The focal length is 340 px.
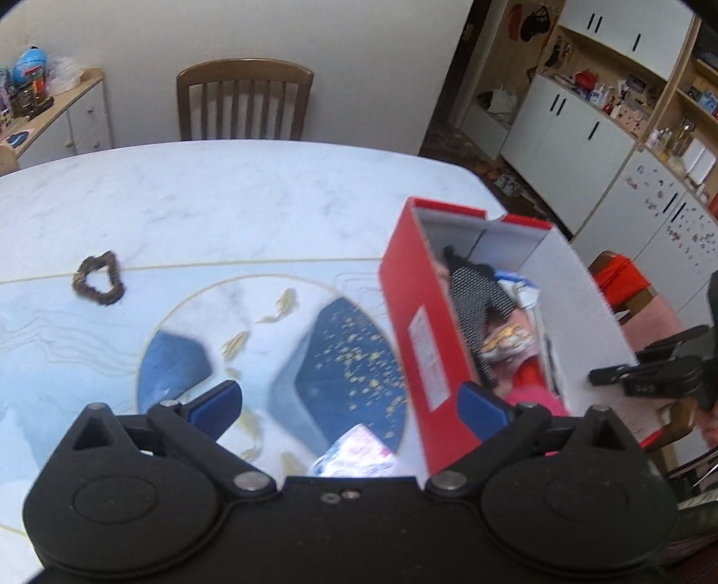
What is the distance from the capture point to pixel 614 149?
133.1cm

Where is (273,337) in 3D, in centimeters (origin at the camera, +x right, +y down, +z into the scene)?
(-7.4, 2.8, 30.2)

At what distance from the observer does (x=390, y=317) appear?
344 mm

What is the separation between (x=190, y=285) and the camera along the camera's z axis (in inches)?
12.41

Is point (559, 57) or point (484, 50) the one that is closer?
point (559, 57)

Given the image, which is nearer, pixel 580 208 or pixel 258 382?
pixel 258 382

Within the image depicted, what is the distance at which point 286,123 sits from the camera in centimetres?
103.5

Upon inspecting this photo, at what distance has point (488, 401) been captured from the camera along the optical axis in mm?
112

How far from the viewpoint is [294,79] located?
2.869 ft

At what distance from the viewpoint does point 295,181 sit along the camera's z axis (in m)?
0.460

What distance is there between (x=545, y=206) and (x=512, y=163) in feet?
1.446

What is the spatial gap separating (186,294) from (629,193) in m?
2.076

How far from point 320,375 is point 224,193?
0.944 ft

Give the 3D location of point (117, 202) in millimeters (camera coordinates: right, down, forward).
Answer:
(-329, -146, 365)

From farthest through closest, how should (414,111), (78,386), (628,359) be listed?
(414,111) > (628,359) > (78,386)

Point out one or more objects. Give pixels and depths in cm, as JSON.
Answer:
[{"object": "red cardboard box", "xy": [415, 315], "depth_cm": 27.6}, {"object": "dark scrunchie", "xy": [99, 279], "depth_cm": 29.0}, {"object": "bare bench", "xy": [234, 198], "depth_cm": 41.0}]

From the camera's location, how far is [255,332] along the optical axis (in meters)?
0.301

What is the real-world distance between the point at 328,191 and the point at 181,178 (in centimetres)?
22.2
